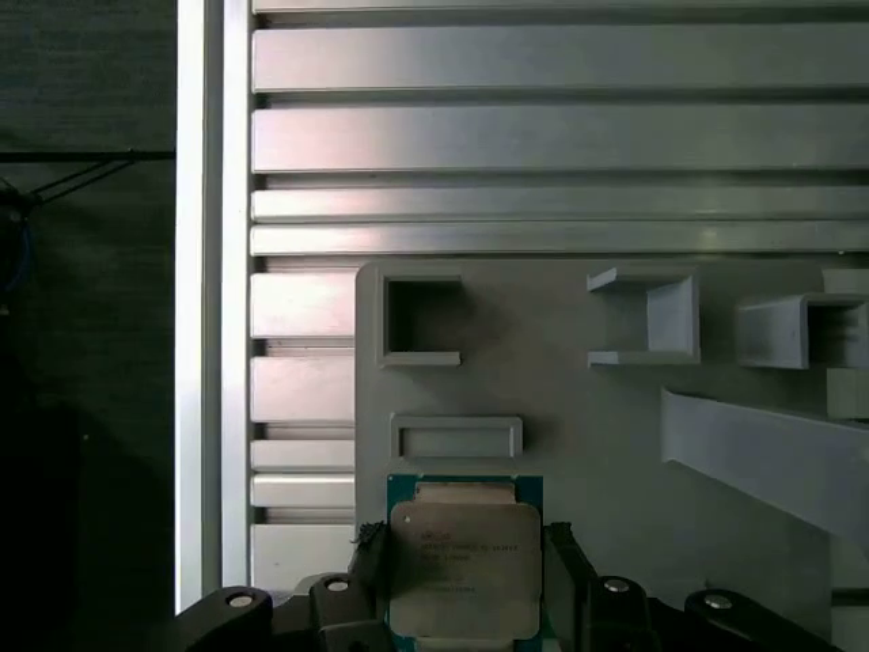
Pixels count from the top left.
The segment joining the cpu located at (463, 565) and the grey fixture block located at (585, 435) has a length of 11.7 cm.
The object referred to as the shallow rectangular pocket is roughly 5.7 cm long.
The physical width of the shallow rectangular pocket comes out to 1.8 cm.
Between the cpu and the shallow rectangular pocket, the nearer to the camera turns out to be the cpu.
